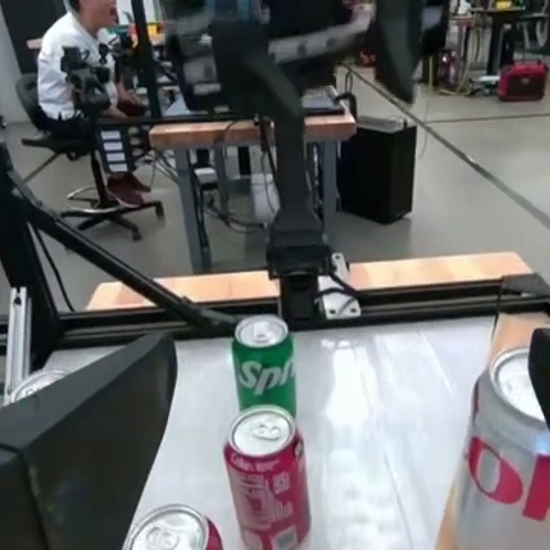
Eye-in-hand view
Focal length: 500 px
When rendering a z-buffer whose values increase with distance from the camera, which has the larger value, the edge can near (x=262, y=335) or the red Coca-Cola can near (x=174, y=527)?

The edge can.

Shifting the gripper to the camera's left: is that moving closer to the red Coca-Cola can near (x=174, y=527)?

Yes.

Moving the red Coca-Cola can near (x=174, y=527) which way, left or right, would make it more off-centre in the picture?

Left.

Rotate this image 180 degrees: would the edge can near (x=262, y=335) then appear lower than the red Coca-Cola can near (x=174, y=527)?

Yes.

